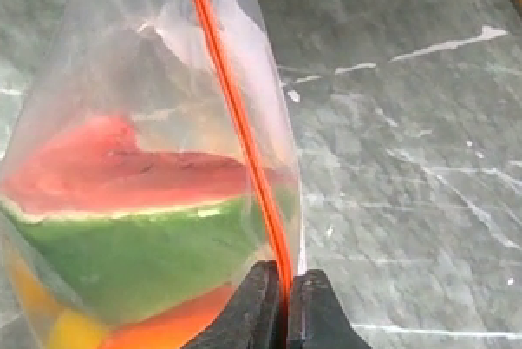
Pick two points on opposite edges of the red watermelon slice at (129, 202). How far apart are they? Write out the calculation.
Real span ≈ 5.7 cm
Opposite edges: (94, 118), (173, 307)
Span in the image = √((173 - 94)² + (307 - 118)²) = 205 px
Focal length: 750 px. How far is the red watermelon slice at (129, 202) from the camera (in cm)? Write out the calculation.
Depth = focal length · real span / span in the image = 750 · 5.7 / 205 = 20.9 cm
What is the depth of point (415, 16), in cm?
51.5
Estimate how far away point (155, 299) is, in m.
0.209
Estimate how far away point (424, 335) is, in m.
0.442
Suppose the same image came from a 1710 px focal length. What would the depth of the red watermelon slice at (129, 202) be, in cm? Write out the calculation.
Depth = focal length · real span / span in the image = 1710 · 5.7 / 205 = 47.5 cm
